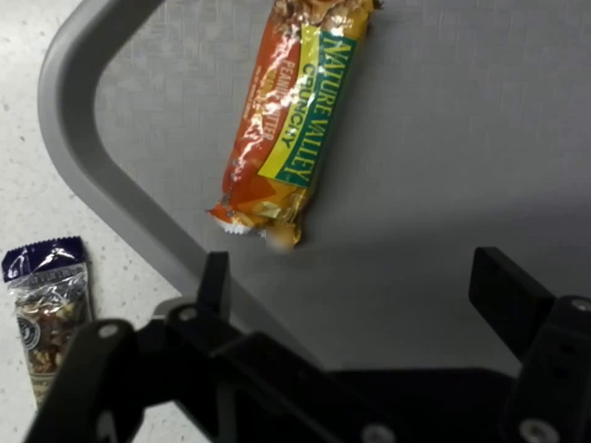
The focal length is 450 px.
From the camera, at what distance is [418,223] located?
0.235 m

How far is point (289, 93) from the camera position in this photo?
195 mm

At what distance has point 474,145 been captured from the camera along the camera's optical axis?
8.96 inches

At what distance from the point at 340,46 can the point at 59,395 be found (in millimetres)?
164

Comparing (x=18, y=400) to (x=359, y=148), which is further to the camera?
(x=18, y=400)

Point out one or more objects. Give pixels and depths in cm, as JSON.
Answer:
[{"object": "nut bar", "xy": [49, 320], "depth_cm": 22.2}, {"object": "peanut butter bar", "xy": [292, 117], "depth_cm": 19.6}]

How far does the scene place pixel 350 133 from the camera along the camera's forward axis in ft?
0.735

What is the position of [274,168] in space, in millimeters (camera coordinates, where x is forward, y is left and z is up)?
(200, 10, 23)

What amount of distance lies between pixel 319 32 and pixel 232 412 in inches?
6.12

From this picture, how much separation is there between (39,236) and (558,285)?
0.899ft

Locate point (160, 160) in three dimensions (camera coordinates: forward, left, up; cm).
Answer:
(22.3, 6.8, 3.1)

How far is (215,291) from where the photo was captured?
12.7 centimetres

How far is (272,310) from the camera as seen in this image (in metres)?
0.241

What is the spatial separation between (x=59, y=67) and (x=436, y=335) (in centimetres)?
23.0

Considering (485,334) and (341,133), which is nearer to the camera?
(341,133)

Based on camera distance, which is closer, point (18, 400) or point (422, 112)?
point (422, 112)

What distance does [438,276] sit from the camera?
0.241 metres

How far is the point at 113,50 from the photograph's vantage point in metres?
0.210
